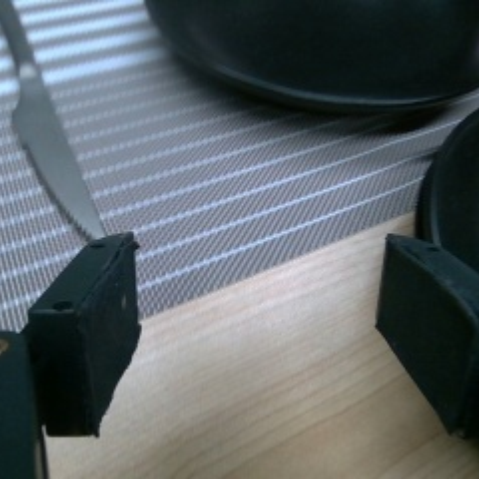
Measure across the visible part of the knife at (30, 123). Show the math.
Physical size ≈ 2.0 cm
Endpoints: (14, 130), (55, 113)
Apparent size = √((55 − 14)² + (130 − 113)²) = 44 px
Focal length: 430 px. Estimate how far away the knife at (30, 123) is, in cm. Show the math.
Depth = focal length × physical size / apparent size = 430 × 2.0 / 44 = 19.5 cm
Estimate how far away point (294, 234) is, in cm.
17.8
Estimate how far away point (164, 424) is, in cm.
13.2
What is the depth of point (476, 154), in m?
0.166
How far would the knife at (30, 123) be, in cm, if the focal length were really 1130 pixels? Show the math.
Depth = focal length × physical size / apparent size = 1130 × 2.0 / 44 = 51.4 cm
